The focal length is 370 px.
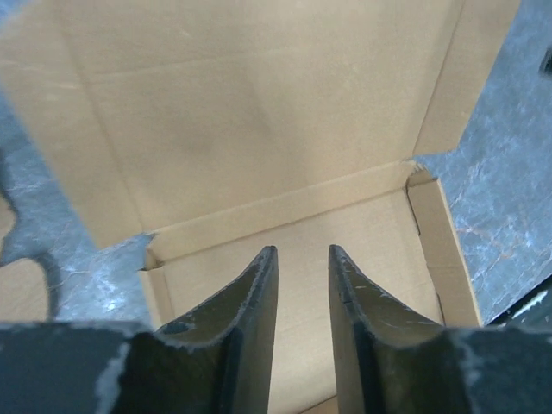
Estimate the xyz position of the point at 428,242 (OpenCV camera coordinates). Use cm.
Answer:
(12.0, 2.8, 28.4)

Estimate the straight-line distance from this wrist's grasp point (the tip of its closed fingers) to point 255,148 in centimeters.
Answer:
8.2

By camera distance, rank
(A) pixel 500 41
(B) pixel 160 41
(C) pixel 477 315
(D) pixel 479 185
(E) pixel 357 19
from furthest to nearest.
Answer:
(D) pixel 479 185, (C) pixel 477 315, (A) pixel 500 41, (E) pixel 357 19, (B) pixel 160 41

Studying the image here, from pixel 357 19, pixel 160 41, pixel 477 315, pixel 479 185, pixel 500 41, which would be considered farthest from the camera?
pixel 479 185

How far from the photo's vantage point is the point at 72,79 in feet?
0.49

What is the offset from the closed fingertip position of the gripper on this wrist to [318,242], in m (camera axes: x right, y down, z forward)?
(0.021, 0.007, 0.123)

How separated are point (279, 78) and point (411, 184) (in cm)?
15.5

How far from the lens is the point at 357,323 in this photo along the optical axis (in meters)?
0.07

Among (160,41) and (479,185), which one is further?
(479,185)

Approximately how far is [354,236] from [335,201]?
0.03 meters

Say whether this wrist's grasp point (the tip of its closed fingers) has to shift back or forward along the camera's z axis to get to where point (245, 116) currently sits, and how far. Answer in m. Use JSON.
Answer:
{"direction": "forward", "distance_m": 0.042}

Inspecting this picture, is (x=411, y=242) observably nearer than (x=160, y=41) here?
No

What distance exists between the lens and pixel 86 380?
0.03 meters

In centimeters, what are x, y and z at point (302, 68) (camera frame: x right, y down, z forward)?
(1.3, -6.8, 18.2)

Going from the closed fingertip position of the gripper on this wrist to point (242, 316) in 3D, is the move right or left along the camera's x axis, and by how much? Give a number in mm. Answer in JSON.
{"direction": "left", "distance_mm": 18}

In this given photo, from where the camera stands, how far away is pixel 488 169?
0.31 meters

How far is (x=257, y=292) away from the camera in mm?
96

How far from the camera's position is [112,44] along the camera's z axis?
146 millimetres

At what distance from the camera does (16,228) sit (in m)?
0.23

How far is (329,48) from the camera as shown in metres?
0.18

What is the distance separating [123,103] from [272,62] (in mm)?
68

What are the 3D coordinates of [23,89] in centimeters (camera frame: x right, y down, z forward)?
(-8.9, -4.2, 13.9)

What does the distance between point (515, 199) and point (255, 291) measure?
1.028ft

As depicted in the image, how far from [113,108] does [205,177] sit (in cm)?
6.1

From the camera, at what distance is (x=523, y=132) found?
327 millimetres

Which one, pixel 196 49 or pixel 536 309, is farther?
pixel 536 309

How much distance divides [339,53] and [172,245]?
151mm
